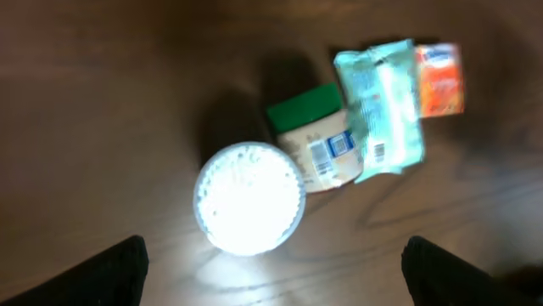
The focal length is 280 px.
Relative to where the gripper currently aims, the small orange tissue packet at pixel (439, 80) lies 16.8 cm to the right and 1.7 cm up.
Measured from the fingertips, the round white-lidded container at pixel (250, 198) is 9.4 cm away.
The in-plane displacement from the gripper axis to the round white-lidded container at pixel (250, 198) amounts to 1.5 cm to the left and 3.8 cm down.
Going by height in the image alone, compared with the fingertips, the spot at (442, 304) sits lower.
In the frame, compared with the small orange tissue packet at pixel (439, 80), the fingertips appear lower.
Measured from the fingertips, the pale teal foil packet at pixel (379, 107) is 21.9 cm away.
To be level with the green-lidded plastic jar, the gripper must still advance 13.0 cm.
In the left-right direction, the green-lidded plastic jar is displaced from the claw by 3.6 cm to the right.
